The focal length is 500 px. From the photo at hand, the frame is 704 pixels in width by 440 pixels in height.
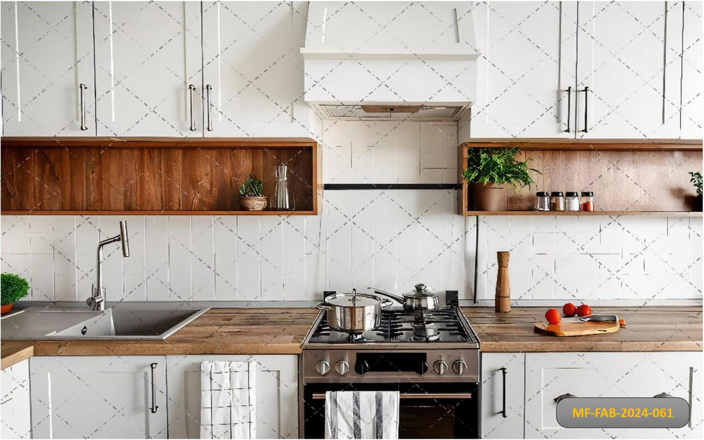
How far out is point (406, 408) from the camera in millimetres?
1898

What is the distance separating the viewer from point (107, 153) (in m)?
2.56

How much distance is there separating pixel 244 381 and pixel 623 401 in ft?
4.87

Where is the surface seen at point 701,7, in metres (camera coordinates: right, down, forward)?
(1.56, -0.95, 2.23)

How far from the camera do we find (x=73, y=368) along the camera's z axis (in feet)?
6.35

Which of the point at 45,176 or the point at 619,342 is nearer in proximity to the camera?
the point at 619,342

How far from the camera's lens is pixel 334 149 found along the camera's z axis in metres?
2.60

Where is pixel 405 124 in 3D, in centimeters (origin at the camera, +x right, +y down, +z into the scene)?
(28, -50, 259)

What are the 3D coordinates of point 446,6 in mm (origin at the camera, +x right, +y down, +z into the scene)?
(418, -942, 2209)

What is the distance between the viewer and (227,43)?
2223 mm

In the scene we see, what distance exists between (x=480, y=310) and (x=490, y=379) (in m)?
0.58

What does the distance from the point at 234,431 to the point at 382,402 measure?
0.58 meters

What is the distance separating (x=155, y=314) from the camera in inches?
101

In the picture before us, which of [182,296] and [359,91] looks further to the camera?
[182,296]

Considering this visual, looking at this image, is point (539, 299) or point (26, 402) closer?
point (26, 402)

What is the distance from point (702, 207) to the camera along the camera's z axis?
2.50 metres

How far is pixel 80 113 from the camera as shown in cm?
222

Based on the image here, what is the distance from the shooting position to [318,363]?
1.90 m

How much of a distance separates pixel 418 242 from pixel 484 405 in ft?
2.97

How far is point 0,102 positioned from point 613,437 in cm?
297

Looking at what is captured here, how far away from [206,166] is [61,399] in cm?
122
